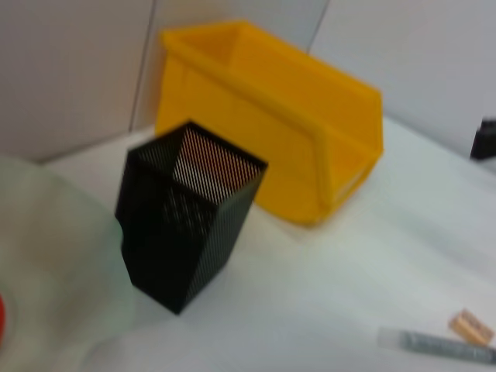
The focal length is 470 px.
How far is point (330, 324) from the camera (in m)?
0.382
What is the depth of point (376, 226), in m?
0.512
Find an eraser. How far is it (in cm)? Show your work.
Pixel: (471, 327)
Opposite edges: (464, 339), (479, 320)
Span in the image = sqrt((479 - 464)**2 + (339 - 320)**2) = 24 px
True span ~ 2.2 cm
Depth = focal length * true span / span in the image = 470 * 2.2 / 24 = 43.1 cm
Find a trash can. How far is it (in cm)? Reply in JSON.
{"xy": [271, 117], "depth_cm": 42.2}
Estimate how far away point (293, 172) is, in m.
0.436
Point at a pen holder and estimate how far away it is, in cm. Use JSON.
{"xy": [186, 225], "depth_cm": 30.2}
